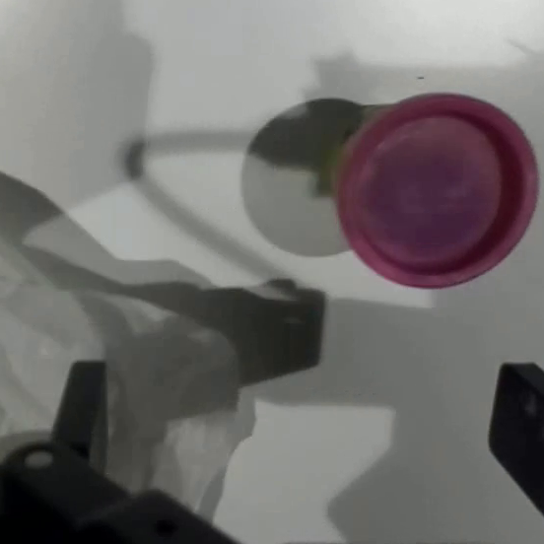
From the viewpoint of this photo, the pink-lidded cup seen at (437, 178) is 18.7 cm away.
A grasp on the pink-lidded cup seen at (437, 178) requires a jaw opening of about 5.0 cm.
